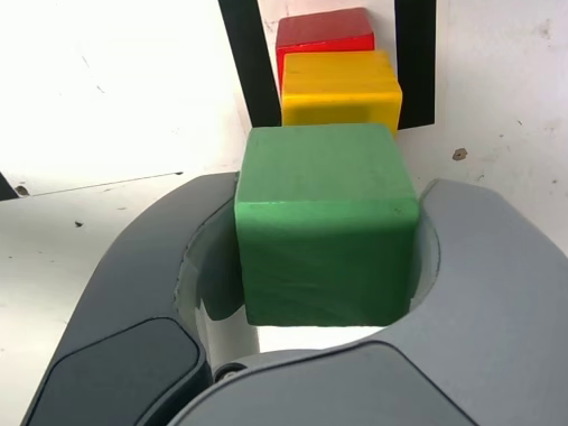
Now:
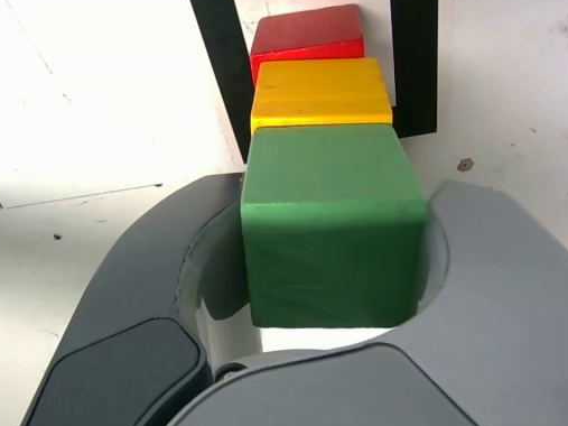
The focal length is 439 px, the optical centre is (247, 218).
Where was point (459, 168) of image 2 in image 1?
[454, 158]
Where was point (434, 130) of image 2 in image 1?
[432, 122]
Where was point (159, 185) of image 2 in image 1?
[180, 173]
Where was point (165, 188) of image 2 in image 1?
[183, 177]
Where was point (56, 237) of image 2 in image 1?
[77, 224]
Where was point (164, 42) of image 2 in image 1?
[192, 39]
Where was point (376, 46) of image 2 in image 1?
[384, 42]
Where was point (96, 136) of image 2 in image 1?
[124, 126]
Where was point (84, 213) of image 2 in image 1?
[106, 201]
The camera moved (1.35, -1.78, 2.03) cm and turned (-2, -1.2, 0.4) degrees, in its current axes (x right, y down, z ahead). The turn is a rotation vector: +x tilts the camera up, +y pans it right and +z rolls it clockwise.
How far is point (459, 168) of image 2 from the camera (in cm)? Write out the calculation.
Same point in image 1: (454, 158)
Lens distortion: small
Corrected for the turn = (454, 158) rotated by (2, 1.2, -0.4) degrees = (466, 140)
Parallax in y = 140 - 168 = -28 px
Pixels from centre = 140 - 218 = -78 px
Depth = (focal length · move down - pixels from centre · move ahead) / parallax = (439 · (-1.78) - (-78) · 2.03) / (-28) = (-781.42 - (-158.34)) / (-28) = -623.08 / (-28) = 22.3 cm
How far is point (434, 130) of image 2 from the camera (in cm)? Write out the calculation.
Same point in image 1: (432, 122)
Lens distortion: small
Corrected for the turn = (432, 122) rotated by (2, 1.2, -0.4) degrees = (444, 104)
Parallax in y = 104 - 130 = -26 px
Pixels from centre = 104 - 218 = -114 px
Depth = (focal length · move down - pixels from centre · move ahead) / parallax = (439 · (-1.78) - (-114) · 2.03) / (-26) = (-781.42 - (-231.42)) / (-26) = -550 / (-26) = 21.2 cm
